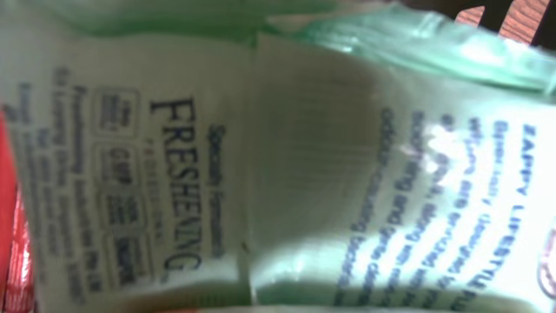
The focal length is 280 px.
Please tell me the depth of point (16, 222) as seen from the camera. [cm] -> The depth is 9.6 centimetres.
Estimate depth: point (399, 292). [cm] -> About 6.3 centimetres from the camera.
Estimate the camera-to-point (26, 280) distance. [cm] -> Maybe 10.2 centimetres.
